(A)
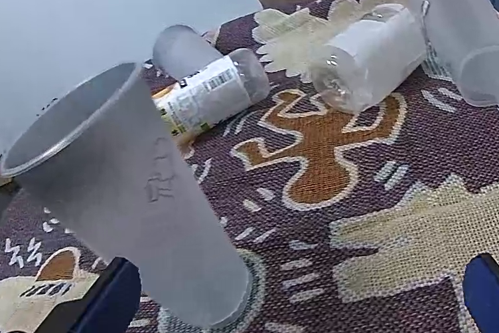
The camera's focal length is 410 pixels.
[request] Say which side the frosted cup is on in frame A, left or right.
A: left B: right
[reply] A
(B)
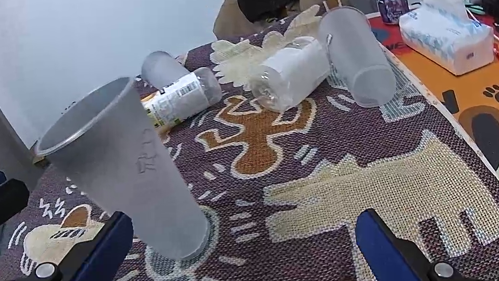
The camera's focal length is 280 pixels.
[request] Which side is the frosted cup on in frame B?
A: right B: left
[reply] B
